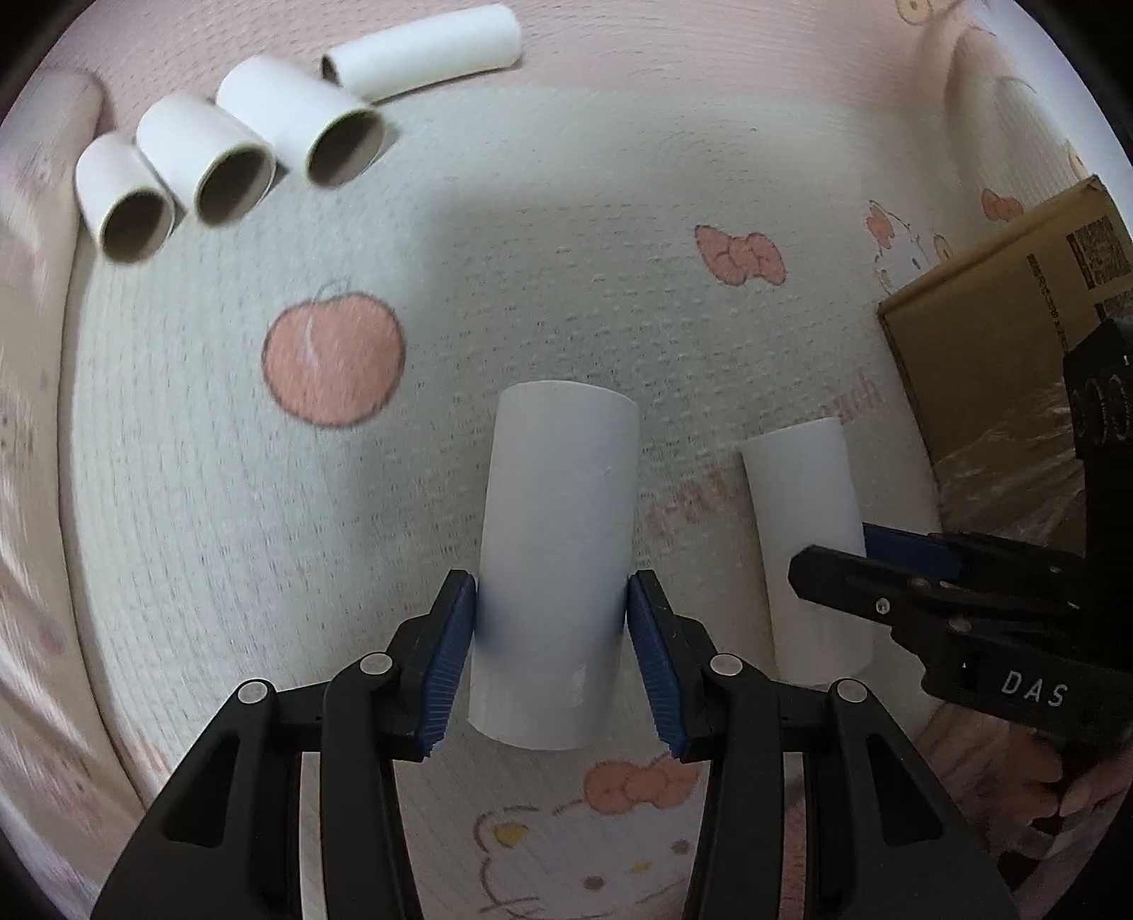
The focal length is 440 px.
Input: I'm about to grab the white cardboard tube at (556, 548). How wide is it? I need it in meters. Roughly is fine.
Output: I'd estimate 0.04 m.
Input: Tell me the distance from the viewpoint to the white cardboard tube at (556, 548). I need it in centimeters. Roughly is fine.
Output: The white cardboard tube at (556, 548) sits about 10 cm away.
